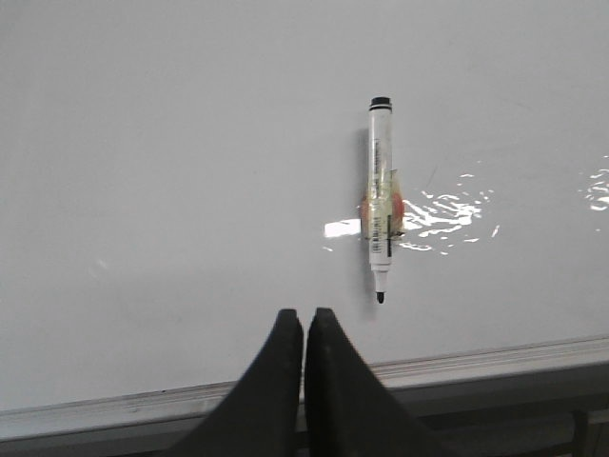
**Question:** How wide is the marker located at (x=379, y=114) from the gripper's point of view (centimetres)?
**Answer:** about 1.6 centimetres

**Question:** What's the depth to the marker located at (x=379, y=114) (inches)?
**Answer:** about 12.3 inches

